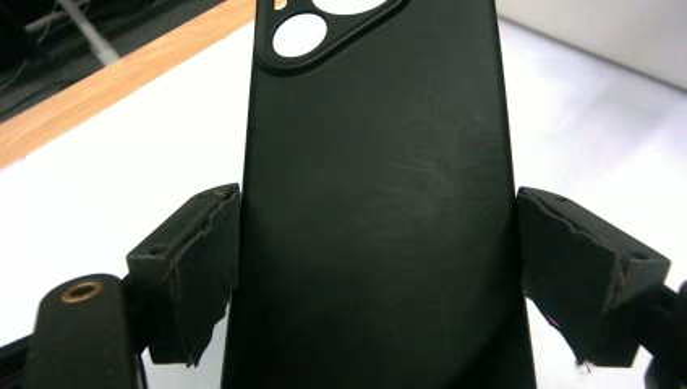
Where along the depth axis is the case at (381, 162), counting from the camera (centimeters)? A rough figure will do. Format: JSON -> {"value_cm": 9}
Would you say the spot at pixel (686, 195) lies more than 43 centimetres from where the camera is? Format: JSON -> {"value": false}
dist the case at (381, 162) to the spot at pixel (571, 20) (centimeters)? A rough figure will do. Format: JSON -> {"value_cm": 28}
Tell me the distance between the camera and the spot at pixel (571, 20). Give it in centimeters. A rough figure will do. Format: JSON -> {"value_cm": 27}
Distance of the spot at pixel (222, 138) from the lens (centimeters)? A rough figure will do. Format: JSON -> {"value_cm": 28}
